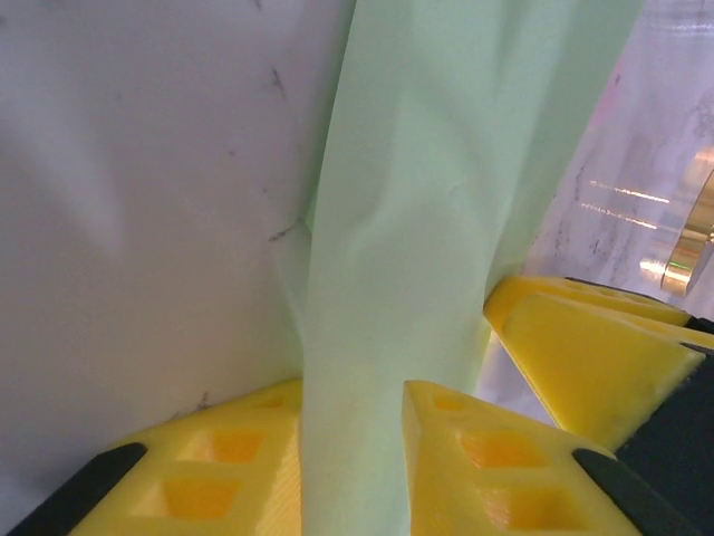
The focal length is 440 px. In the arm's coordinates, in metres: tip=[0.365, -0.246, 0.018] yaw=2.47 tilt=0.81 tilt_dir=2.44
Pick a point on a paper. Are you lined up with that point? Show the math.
Paper: at (435, 201)
Where the gripper would land if lowered vertically: (342, 388)
Error right in the image ≈ 0.029 m
Error up in the image ≈ 0.037 m
Image right, in the arm's axes = (cos(yaw), sin(yaw)) = (cos(2.47), sin(2.47)) = (-0.783, 0.622)
Image up, in the arm's axes = (-sin(yaw), cos(yaw)) = (-0.622, -0.783)
Move = error right · image right + error up · image up = 0.029 · (-0.783, 0.622) + 0.037 · (-0.622, -0.783) = (-0.046, -0.011) m
New position = tip + move = (0.365, -0.246) + (-0.046, -0.011) = (0.319, -0.257) m
Distance to move = √((-0.046)² + (-0.011)²) = 0.047 m
Lined up (within 0.02 m)? 0.047 ≥ 0.02, so no
